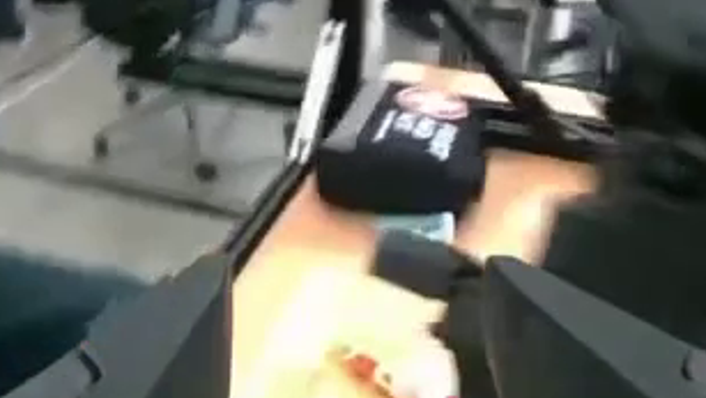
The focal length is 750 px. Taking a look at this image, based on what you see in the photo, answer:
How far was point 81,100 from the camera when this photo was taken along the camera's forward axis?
2743 mm

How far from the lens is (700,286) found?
0.214m

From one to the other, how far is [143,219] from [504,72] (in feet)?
5.052

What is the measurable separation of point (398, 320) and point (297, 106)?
355 millimetres

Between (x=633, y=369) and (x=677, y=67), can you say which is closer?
(x=633, y=369)

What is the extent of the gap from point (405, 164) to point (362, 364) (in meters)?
0.189

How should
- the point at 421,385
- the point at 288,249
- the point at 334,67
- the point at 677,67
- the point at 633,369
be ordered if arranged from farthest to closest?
the point at 334,67, the point at 288,249, the point at 421,385, the point at 677,67, the point at 633,369

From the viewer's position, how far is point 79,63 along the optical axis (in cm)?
302.0

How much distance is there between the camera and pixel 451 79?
917 millimetres

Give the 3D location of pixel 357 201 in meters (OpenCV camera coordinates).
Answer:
(0.002, 0.001, 0.652)

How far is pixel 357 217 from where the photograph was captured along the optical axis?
2.180ft

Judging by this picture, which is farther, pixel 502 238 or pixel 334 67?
pixel 334 67

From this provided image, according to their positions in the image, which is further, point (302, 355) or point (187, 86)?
point (187, 86)

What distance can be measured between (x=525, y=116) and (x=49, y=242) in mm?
1565

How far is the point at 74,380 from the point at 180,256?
1.933m

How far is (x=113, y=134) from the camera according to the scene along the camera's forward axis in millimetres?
2511

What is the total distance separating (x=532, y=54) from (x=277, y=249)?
2.660 metres

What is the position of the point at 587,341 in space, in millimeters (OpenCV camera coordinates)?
(24, 15, 81)

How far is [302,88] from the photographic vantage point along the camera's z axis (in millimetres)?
846

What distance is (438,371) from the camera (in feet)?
1.680

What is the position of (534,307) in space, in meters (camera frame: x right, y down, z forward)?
(0.021, 0.013, 0.091)

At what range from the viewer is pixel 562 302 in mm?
92

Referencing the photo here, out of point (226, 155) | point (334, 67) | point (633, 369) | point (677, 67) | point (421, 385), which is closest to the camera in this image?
point (633, 369)
